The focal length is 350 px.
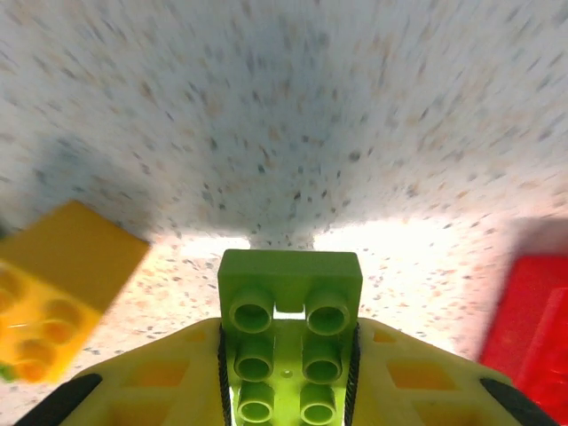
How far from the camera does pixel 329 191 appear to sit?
118 millimetres

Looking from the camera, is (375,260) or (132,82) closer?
(132,82)

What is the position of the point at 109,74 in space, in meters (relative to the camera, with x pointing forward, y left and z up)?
(0.102, 0.052, 0.041)

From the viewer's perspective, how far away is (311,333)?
0.08 meters

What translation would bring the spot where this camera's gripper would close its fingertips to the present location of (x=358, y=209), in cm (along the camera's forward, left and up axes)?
(2.7, -2.5, 3.5)

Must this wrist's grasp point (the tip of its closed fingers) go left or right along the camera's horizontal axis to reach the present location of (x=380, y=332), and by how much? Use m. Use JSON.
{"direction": "right", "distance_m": 0.021}

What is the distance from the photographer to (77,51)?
0.10m

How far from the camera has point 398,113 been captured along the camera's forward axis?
10.8 cm

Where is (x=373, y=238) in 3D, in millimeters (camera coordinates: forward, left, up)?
(125, -32, -9)

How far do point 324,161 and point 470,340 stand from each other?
3.97 inches

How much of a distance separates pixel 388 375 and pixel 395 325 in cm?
8.1

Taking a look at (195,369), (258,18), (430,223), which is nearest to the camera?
(195,369)

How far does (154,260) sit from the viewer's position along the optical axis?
0.13m

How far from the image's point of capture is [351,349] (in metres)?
0.08

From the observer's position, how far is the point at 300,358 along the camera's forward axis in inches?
3.35

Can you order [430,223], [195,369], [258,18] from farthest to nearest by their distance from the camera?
[430,223] → [258,18] → [195,369]

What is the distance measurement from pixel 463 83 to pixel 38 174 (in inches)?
5.49

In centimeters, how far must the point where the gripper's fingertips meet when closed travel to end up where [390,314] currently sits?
6.2

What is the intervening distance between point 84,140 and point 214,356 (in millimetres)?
82

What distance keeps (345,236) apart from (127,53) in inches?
3.57

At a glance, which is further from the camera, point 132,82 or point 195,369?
point 132,82

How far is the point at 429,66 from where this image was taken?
0.10 metres

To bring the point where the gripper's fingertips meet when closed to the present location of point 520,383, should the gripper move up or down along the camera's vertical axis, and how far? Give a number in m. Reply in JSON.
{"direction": "down", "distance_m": 0.028}

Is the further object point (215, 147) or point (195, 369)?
point (215, 147)

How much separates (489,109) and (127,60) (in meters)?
0.11

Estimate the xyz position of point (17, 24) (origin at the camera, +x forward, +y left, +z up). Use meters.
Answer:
(0.097, 0.075, 0.053)

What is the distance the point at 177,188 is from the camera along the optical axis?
0.12 meters
